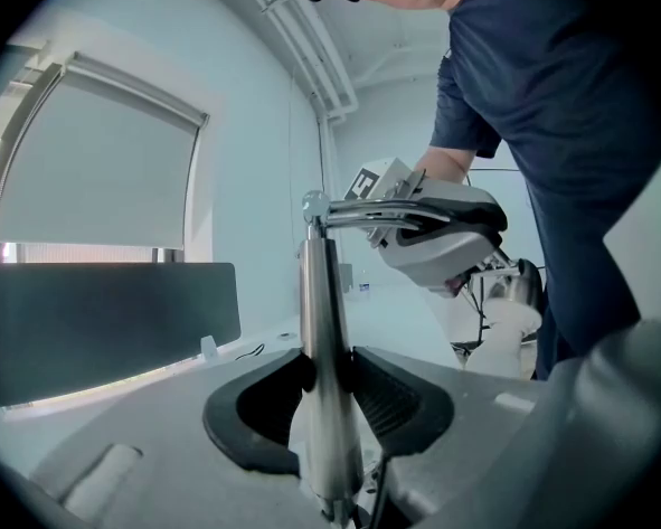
Compute the depth of the spot at pixel [267, 144] in camera coordinates. In cm, please. Return JSON.
Answer:
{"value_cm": 83.8}
Which one is more distant from the lens: the spot at pixel [219, 150] or the spot at pixel [443, 310]? Return JSON.
Answer:
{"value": "spot at pixel [443, 310]"}
camera to the spot at pixel [276, 164] distance pls
In cm, please. Return JSON.
Answer:
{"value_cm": 90.6}
Find the depth of the spot at pixel [413, 251]. In cm, please. Return JSON.
Answer:
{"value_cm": 12.4}
Estimate, in the real 3D scene, the distance from the spot at pixel [443, 310] to the spot at pixel [413, 251]. In cm, please. Return JSON.
Answer:
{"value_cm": 170.5}
the camera and the spot at pixel [314, 298] more than 7 centimetres apart? Return JSON.
Answer:
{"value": true}
In this picture, how far from the camera is the spot at pixel [195, 191], in cm? Return JSON.
Answer:
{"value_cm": 57.1}
